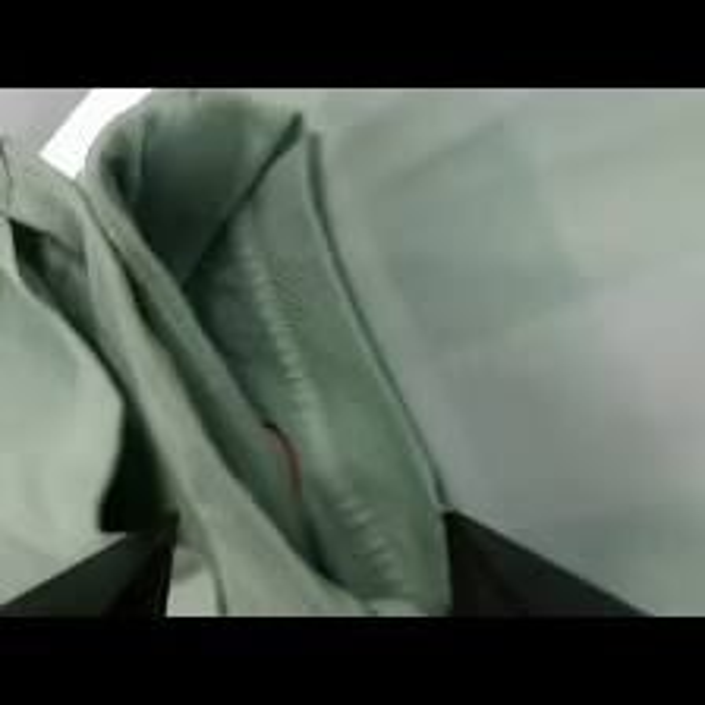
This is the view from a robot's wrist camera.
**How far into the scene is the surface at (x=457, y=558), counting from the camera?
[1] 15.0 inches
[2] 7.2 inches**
2

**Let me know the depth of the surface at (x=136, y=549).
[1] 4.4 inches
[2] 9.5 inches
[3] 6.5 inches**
3

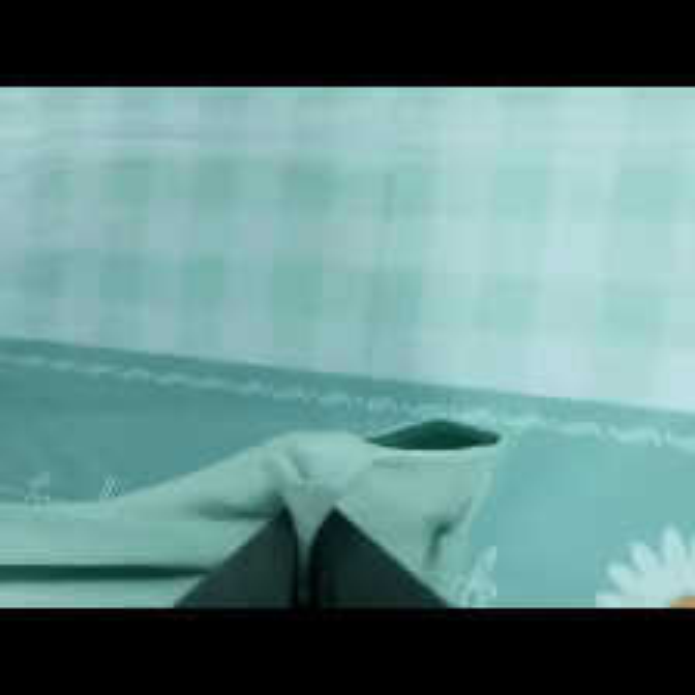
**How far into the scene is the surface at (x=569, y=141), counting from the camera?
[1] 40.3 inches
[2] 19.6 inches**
2

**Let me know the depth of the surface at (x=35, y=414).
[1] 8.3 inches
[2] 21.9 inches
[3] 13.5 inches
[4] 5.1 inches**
2

